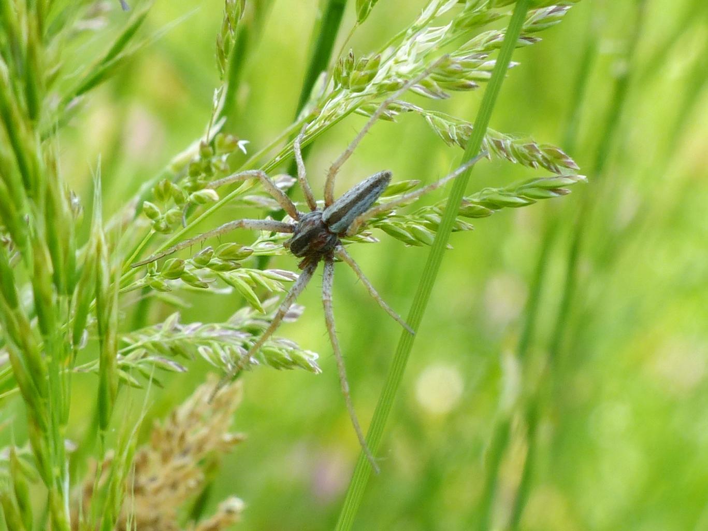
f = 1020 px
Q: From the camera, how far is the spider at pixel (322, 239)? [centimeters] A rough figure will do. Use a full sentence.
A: The range from the camera to the spider at pixel (322, 239) is 11 centimeters.
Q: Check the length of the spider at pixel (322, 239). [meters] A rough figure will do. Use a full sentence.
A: In the real world, the longest dimension of the spider at pixel (322, 239) is about 0.04 meters.
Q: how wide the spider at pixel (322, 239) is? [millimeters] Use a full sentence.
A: To grasp the spider at pixel (322, 239), the gripper must open about 26 millimeters.
